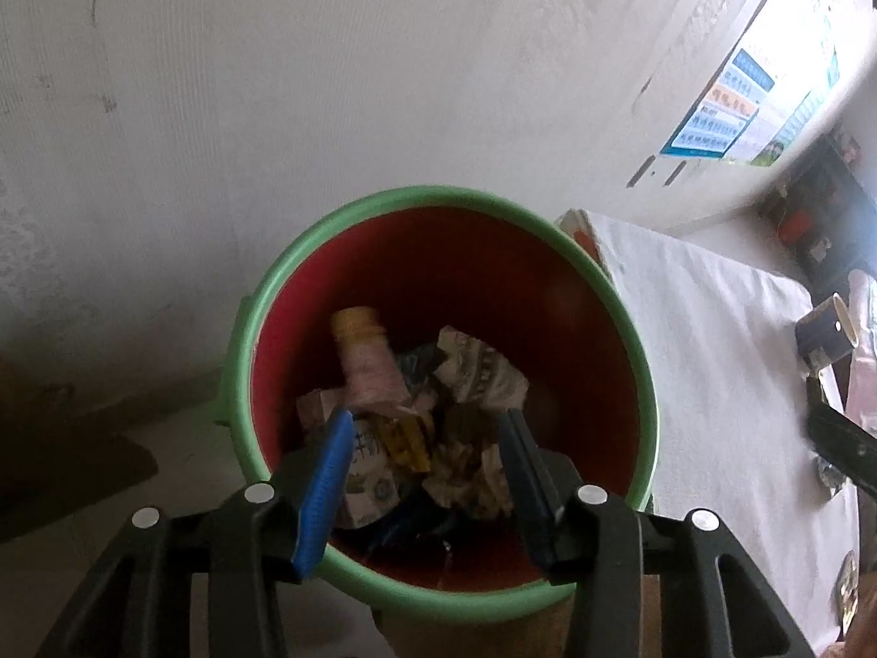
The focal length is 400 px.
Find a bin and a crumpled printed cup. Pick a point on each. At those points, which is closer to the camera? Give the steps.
Bin: at (323, 256), depth ≈ 22.3 cm
Crumpled printed cup: at (481, 372), depth ≈ 30.5 cm
Depths: 22.3 < 30.5
Answer: bin
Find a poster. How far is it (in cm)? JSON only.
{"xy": [728, 114], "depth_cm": 56.8}
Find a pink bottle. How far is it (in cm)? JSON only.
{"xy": [368, 365], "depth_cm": 27.4}
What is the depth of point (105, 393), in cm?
41.8
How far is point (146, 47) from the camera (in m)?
0.154
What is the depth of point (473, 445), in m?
0.301
